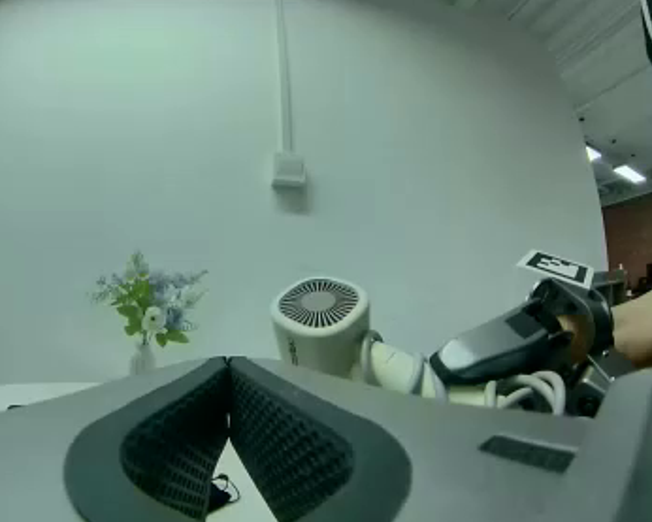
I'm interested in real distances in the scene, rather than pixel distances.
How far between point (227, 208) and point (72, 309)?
0.512m

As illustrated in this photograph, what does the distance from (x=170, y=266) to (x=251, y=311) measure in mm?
246

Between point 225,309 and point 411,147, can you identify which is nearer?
point 225,309

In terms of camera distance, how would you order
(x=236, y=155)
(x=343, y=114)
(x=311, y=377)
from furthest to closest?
(x=343, y=114), (x=236, y=155), (x=311, y=377)

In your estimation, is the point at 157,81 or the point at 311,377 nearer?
the point at 311,377

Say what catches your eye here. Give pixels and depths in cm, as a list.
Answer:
- dryer [321, 323]: 20.6 cm

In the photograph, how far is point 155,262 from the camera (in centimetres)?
64.4

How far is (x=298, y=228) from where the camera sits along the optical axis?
0.801 m

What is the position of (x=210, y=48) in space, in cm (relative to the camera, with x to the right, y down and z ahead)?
(-34.2, -71.8, 73.8)

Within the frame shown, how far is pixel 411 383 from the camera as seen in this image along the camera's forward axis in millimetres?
194

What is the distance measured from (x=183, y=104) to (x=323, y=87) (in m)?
0.473

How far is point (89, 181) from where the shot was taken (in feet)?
1.892

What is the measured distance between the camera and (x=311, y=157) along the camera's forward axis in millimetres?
836

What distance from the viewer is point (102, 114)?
1.946ft

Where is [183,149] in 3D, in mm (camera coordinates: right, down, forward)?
(-387, -315, 688)

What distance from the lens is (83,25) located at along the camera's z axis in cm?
55.7

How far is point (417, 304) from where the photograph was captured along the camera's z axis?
0.929 metres

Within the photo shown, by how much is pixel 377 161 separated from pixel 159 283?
75.4 centimetres
